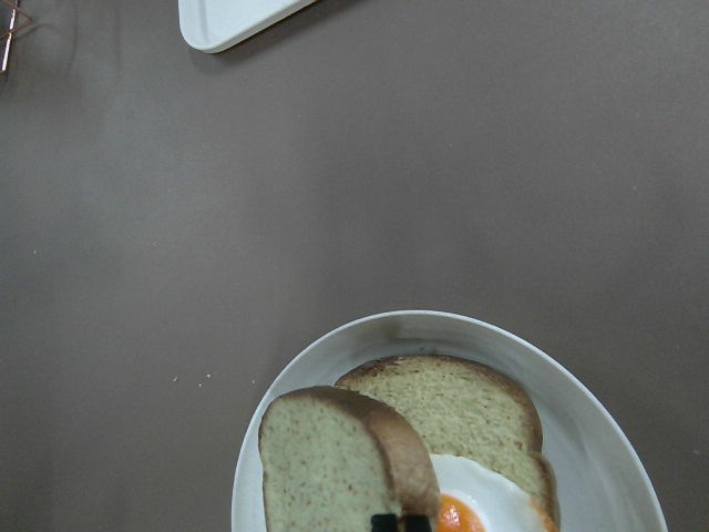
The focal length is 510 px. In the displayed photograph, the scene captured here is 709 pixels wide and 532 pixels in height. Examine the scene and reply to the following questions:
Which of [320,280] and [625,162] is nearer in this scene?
[625,162]

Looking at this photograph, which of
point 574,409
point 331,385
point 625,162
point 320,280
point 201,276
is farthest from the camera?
point 201,276

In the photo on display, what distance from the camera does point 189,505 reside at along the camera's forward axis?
1.040 ft

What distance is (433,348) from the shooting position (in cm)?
25.0

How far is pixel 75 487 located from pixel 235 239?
0.215 metres

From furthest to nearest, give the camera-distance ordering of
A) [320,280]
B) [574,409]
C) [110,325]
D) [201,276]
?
[110,325] > [201,276] > [320,280] > [574,409]

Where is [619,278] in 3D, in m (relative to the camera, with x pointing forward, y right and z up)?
(0.230, 0.118, -0.006)

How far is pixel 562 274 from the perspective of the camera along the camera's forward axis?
241mm

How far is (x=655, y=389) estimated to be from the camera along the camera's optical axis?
217mm

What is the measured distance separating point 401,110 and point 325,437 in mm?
196

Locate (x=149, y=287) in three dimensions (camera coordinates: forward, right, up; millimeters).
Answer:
(362, -146, -16)

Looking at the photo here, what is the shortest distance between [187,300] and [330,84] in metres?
0.169

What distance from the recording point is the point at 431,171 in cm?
27.9

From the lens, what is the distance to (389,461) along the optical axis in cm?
14.2

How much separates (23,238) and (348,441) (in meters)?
0.409

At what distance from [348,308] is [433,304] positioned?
5.0 centimetres

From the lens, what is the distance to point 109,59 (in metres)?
0.426

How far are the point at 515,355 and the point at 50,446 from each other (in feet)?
1.157

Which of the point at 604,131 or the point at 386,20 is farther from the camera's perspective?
the point at 386,20

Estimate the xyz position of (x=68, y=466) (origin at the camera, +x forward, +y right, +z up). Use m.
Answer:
(0.371, -0.209, -0.147)

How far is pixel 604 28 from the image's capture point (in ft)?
0.819

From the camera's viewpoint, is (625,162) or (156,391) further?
(156,391)

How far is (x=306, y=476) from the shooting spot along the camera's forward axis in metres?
0.170
